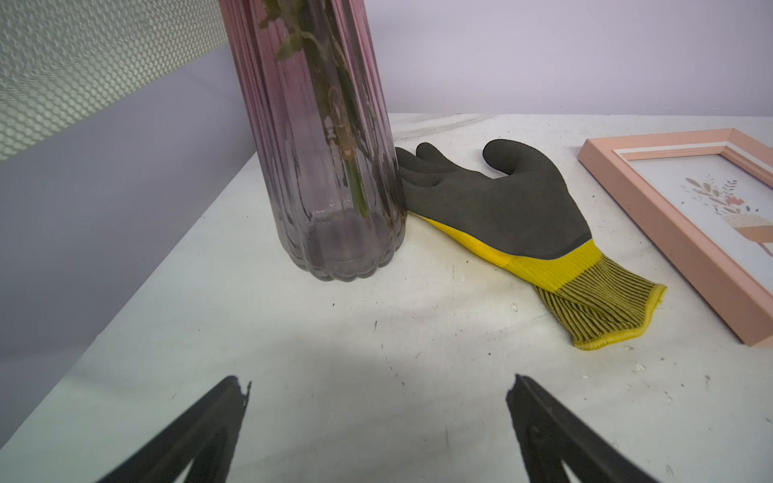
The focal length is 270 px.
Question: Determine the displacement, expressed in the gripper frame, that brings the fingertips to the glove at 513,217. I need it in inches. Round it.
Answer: Right by 4 inches, then up by 0 inches, then forward by 5 inches.

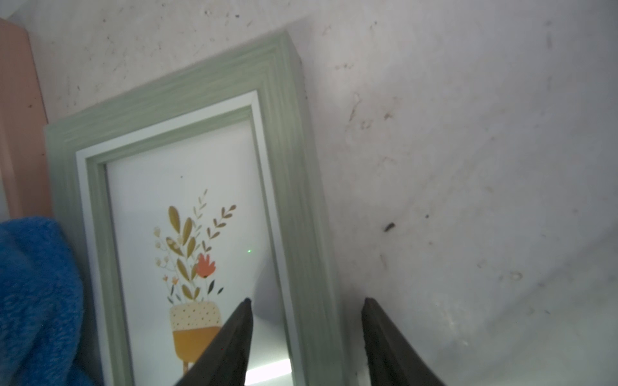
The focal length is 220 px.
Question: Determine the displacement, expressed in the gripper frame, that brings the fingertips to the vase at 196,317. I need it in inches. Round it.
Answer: Left by 2 inches, then down by 1 inch, then forward by 0 inches.

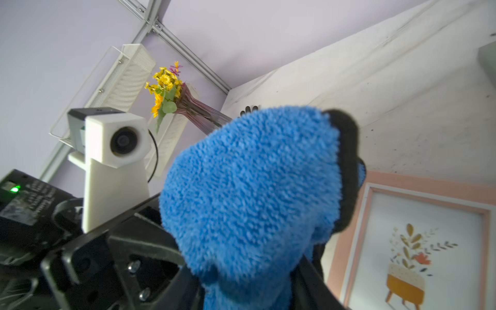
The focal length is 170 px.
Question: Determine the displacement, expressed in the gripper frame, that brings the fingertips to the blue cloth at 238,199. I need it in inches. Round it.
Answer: Left by 0 inches, then up by 2 inches, then back by 1 inch.

